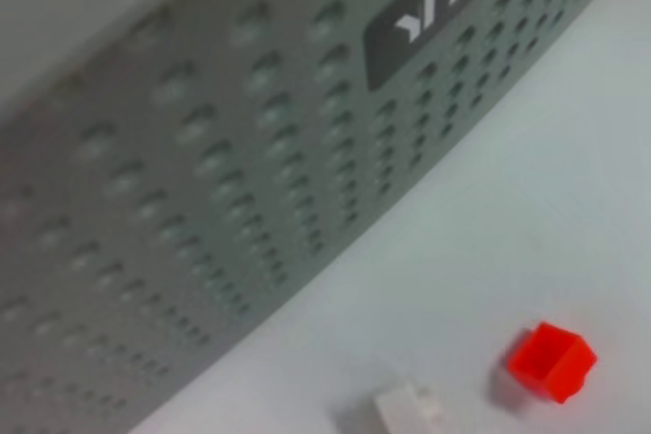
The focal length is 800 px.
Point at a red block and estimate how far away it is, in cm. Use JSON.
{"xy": [554, 361], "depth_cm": 19.8}
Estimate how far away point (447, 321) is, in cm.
21.2
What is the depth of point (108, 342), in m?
0.129
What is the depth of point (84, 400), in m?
0.144
